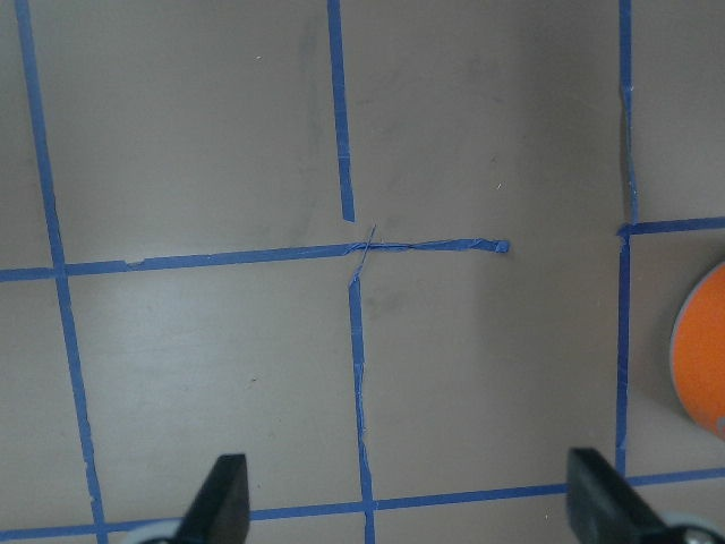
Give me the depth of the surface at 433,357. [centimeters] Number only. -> 46.4
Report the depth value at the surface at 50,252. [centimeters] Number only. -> 43.5
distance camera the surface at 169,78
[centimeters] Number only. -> 41.9
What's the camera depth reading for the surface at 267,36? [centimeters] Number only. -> 41.8
